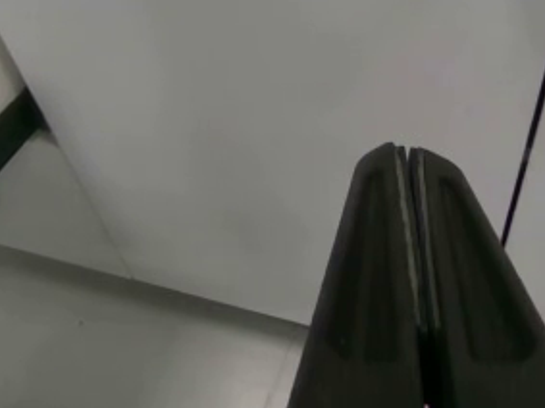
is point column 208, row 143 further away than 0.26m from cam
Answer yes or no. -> Yes.
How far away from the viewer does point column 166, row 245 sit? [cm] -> 69.3cm.
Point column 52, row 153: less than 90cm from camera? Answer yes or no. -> Yes.
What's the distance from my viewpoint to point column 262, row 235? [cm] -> 60.5cm.
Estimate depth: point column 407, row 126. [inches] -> 16.4in.
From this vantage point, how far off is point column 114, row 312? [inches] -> 33.0in.
